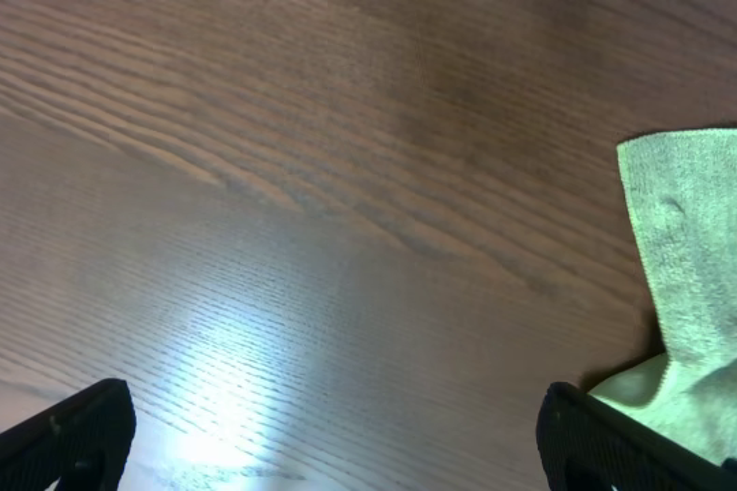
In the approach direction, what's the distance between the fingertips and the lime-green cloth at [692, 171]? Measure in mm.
approx. 214 mm
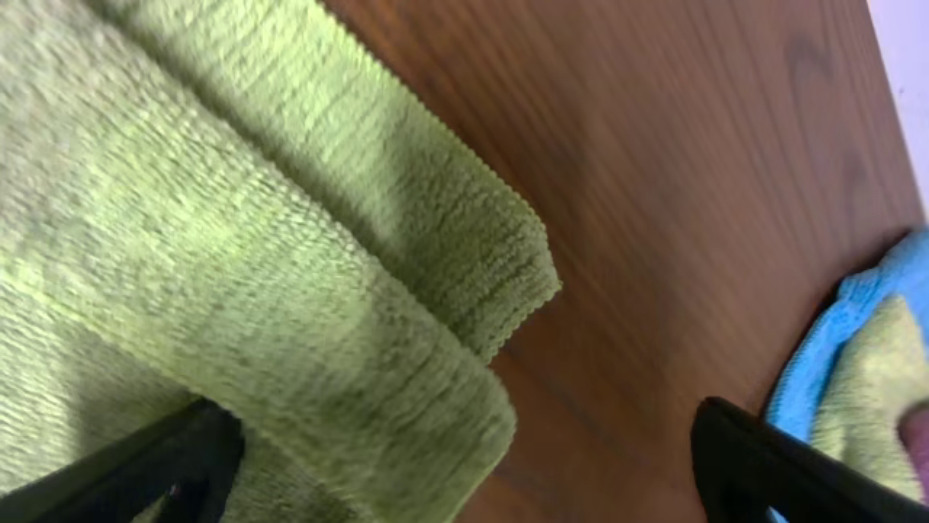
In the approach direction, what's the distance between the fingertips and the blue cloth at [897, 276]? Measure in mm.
approx. 179 mm
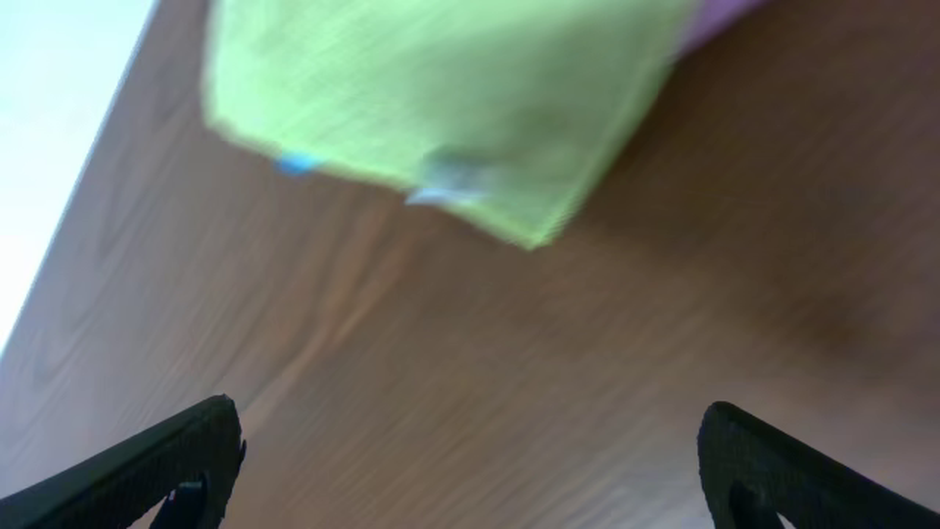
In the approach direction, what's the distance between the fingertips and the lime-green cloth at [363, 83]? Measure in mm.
approx. 101 mm
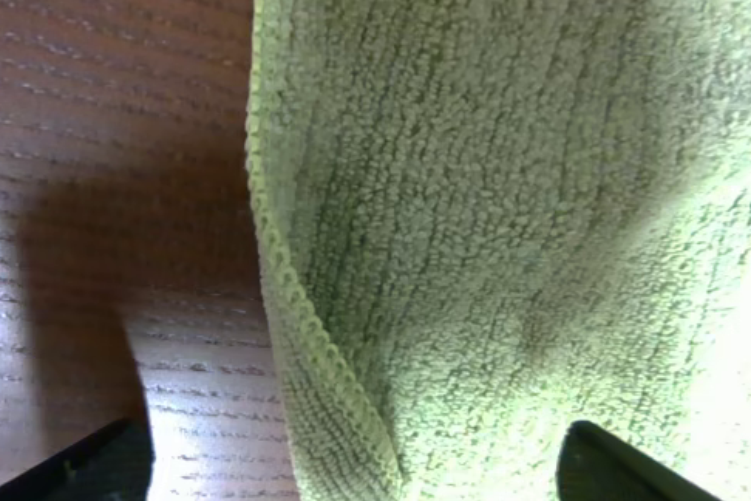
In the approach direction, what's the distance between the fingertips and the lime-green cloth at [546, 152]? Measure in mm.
approx. 28 mm
